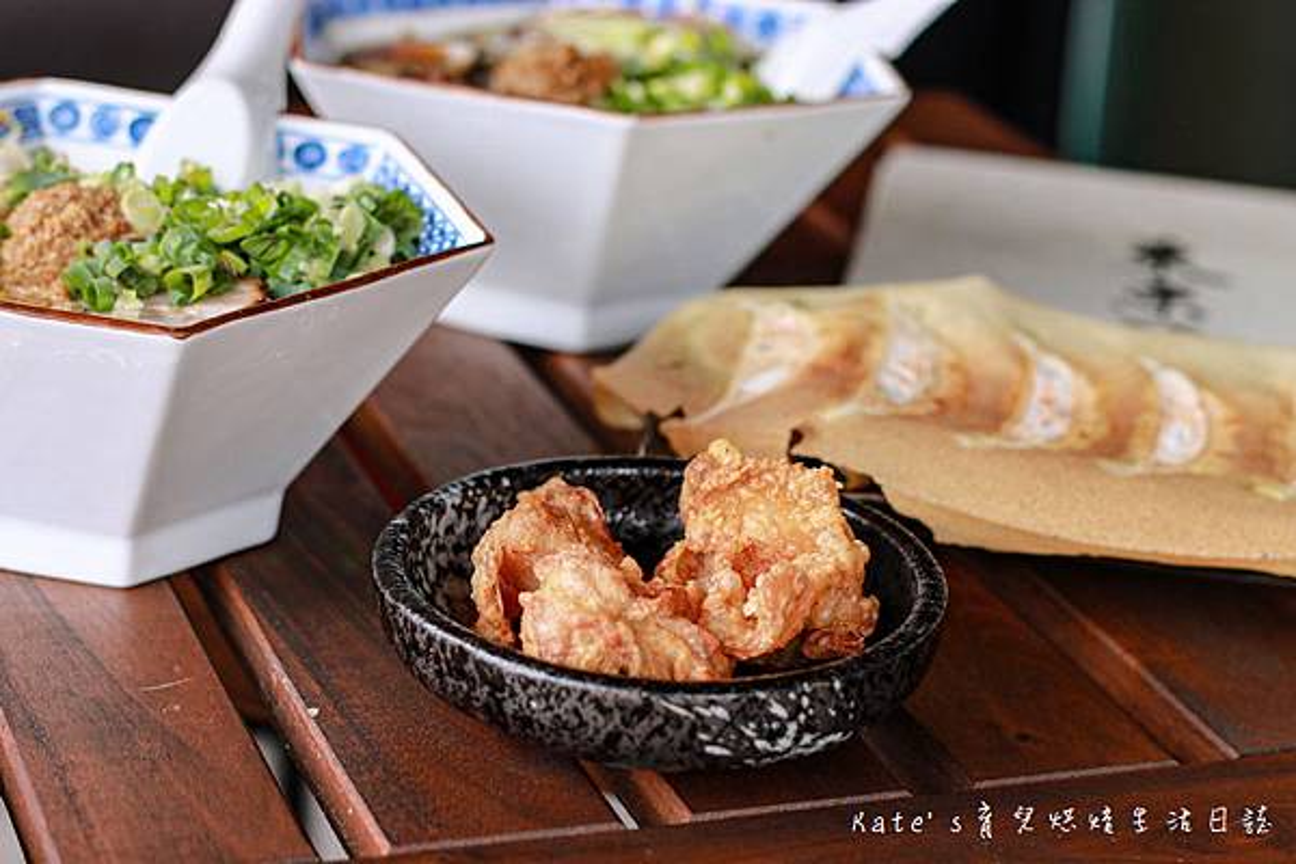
- Longest visible extent of the textured black bowl rim at (597, 681), in cm? Answer in a sentence.
- I'd say 12.7 cm.
- How wide should I open the fingers to get around the fried chicken piece at (770, 556), in cm? Tell me briefly.
- Around 4.1 cm across.
- The black stone bowl at (642, 705) — real length, in cm? Tell me briefly.
- Roughly 11.9 cm.
